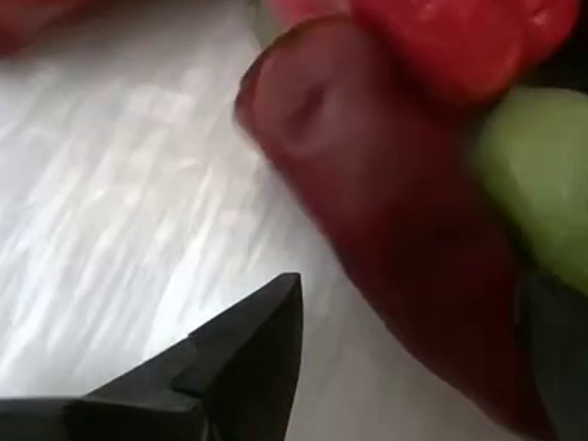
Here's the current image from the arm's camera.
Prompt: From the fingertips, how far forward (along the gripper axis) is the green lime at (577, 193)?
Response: 0.9 cm

